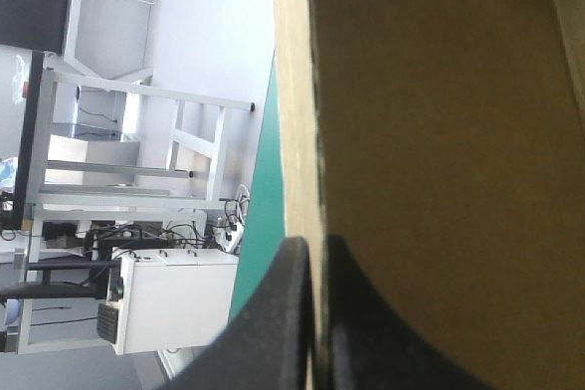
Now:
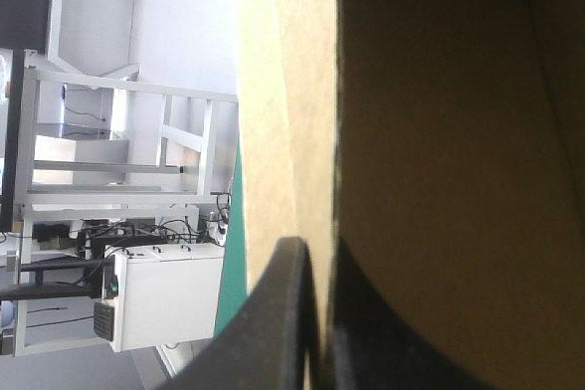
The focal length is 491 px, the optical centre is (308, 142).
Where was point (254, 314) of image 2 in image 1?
on the gripper
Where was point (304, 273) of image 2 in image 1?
on the gripper
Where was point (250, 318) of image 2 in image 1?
on the gripper
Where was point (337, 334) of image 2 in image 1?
on the gripper
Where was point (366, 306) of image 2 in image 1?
on the gripper
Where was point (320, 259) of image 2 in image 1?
moved
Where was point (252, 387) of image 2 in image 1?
on the gripper
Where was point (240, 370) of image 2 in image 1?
on the gripper
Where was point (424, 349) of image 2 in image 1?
on the gripper
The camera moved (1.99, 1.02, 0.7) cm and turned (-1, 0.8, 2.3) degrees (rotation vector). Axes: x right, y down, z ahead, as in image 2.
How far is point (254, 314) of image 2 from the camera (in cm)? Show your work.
Match in image 1: it moves with the camera, so can't triangulate
Depth ~ 8.2 cm
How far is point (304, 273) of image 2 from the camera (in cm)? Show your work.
Match in image 1: it moves with the camera, so can't triangulate
Depth ~ 9.9 cm
